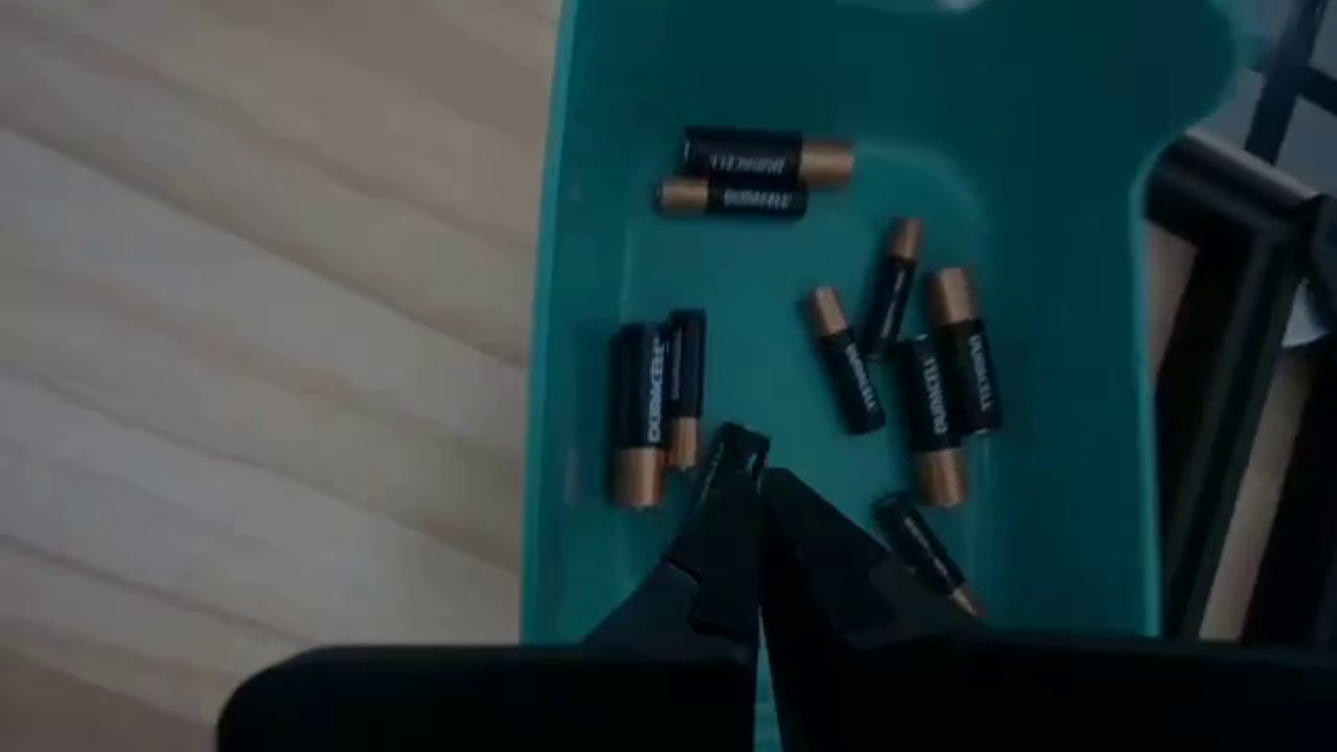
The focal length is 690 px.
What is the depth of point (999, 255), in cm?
19.4
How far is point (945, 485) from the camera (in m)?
0.189
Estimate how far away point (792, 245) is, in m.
0.196
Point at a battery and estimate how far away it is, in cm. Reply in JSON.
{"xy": [964, 341], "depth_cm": 19.0}
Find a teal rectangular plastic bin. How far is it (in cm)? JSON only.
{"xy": [1010, 103], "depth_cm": 17.3}
